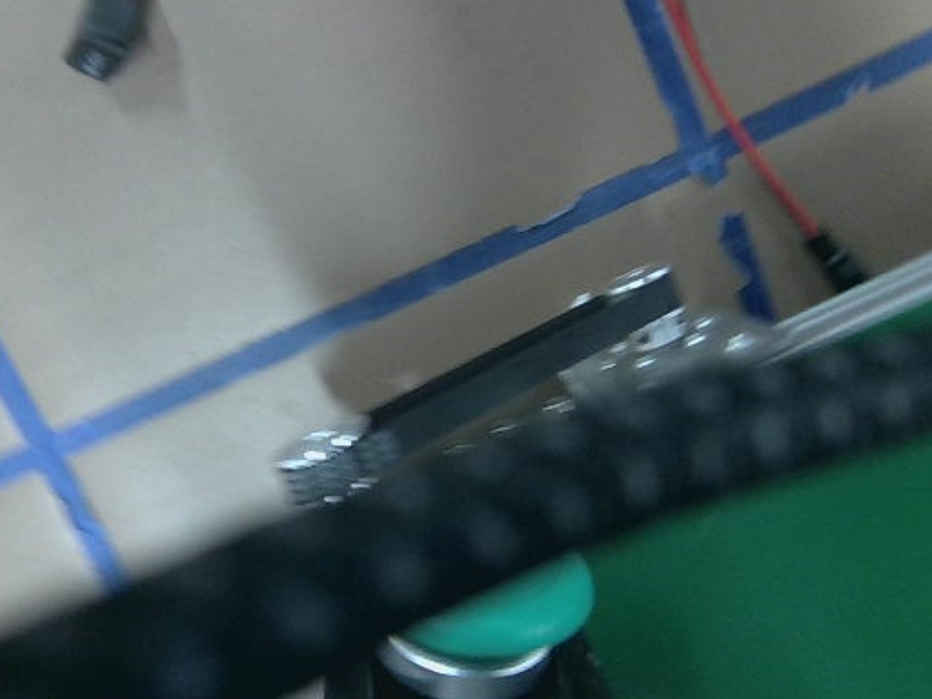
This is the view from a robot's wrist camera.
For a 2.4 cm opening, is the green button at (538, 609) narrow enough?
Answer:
Yep
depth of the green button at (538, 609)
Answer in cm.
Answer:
Approx. 12.7 cm
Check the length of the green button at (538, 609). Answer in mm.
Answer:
Approx. 26 mm
